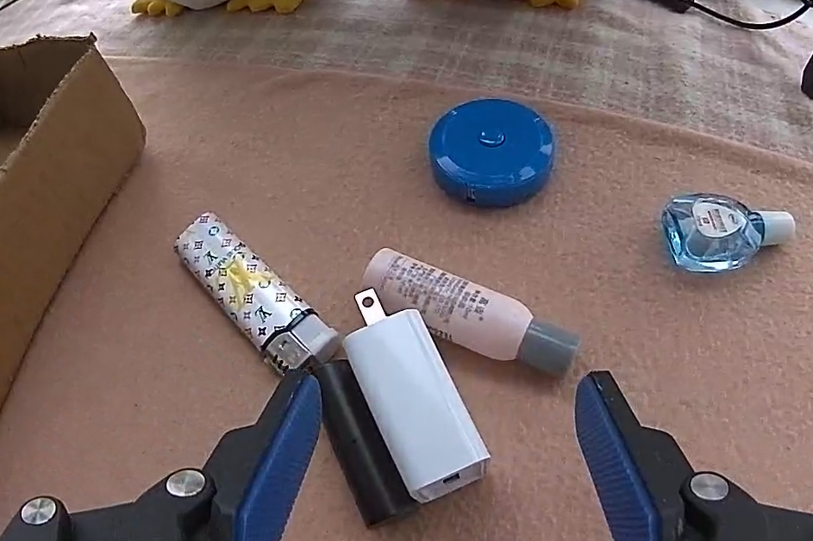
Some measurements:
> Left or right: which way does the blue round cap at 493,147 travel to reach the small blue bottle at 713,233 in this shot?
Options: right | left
right
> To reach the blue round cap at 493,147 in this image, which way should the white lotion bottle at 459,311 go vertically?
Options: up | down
up
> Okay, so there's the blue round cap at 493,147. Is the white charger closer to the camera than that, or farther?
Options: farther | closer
closer
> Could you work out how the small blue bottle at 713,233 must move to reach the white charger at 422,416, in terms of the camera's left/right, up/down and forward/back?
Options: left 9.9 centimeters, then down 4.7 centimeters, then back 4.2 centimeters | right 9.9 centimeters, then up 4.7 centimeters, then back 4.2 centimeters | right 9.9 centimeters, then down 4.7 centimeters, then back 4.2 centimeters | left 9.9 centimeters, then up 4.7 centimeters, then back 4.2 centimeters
left 9.9 centimeters, then down 4.7 centimeters, then back 4.2 centimeters
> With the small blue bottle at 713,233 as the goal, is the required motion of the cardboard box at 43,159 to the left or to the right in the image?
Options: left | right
right
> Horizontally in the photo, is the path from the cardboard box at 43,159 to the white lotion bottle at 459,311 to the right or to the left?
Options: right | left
right
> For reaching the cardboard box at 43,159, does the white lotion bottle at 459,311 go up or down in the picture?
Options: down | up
up
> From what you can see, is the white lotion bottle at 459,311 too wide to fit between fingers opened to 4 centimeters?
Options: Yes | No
No
